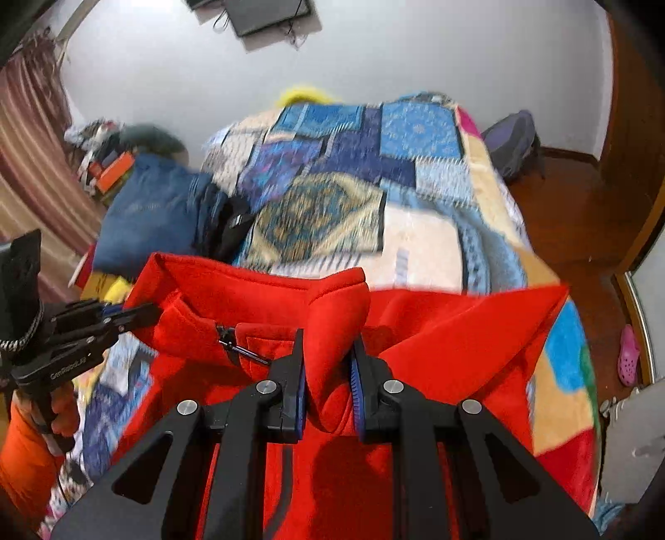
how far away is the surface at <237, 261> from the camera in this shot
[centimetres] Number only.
42.9
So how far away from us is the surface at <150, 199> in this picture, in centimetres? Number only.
40.1
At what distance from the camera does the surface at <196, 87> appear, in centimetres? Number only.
103.9
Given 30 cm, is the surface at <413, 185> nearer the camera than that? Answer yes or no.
No
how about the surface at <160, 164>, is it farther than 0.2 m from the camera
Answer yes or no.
Yes
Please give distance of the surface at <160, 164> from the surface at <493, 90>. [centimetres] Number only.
156.9
